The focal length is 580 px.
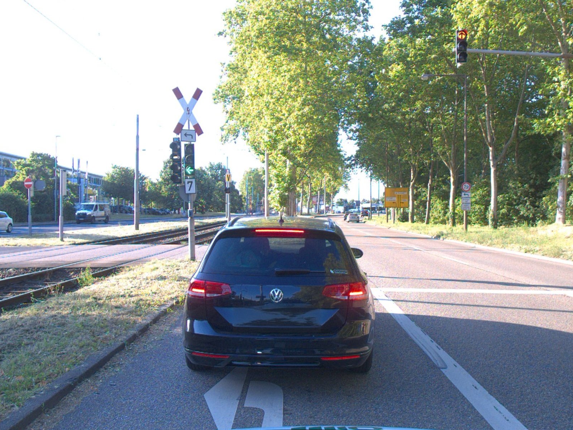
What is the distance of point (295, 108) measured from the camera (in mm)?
34433

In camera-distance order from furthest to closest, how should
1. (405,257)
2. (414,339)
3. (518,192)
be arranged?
(518,192) → (405,257) → (414,339)

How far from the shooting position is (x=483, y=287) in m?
12.1

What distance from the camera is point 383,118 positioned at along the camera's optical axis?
6405cm

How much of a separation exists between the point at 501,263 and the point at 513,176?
116 ft

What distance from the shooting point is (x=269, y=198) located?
1611 inches

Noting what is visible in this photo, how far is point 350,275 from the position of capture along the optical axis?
4.79m

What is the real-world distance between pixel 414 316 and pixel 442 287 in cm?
346

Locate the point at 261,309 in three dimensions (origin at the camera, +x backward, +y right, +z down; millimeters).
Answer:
(-4648, -198, 722)

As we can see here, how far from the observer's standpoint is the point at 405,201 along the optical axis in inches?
2646

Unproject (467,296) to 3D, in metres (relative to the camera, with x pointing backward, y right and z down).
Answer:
(-10.69, 3.38, 1.46)

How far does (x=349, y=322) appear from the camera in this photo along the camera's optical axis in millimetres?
4752

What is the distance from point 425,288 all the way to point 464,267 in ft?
18.1

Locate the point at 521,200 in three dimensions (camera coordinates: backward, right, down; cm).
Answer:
(-5076, 2095, -118)

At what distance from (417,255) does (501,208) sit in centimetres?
3351

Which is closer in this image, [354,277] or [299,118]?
[354,277]

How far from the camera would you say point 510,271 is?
15746 mm

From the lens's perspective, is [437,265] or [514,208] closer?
[437,265]

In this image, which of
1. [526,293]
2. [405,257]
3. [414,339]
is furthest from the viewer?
[405,257]

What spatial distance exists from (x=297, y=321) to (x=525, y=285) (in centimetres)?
949

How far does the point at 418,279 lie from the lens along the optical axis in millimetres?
13374

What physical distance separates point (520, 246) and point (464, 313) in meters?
16.8

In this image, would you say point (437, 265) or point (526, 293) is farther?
point (437, 265)
